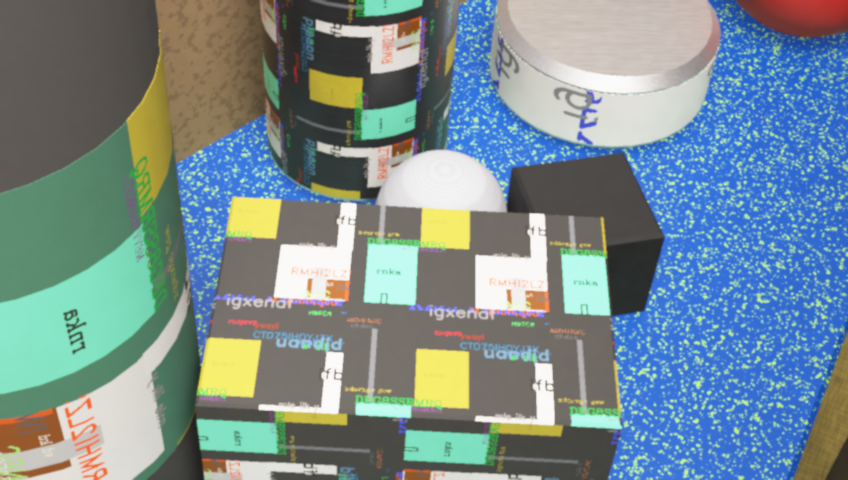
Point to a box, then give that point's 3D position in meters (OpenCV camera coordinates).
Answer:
(408,346), at (-0.004, 0.028, 0.341)

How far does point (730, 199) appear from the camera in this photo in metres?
0.472

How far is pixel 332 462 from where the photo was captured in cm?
34.3

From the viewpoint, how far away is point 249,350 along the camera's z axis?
0.337 metres

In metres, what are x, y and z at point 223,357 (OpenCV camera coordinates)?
(-0.052, 0.030, 0.335)

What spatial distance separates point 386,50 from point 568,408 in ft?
0.451

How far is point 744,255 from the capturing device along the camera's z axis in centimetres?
45.3

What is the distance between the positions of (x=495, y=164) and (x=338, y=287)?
0.140 meters

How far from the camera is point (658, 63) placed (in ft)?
1.533

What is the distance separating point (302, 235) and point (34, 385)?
102 mm

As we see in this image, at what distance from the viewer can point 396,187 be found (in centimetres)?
41.4

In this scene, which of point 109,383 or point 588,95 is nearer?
point 109,383

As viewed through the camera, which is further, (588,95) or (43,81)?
(588,95)

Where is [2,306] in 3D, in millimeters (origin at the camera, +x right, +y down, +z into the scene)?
(-85, 13, 263)

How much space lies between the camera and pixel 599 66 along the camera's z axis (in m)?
0.464

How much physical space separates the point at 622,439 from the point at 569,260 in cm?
6.8

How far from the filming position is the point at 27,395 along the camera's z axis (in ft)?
0.936

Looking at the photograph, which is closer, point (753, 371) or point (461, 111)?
point (753, 371)
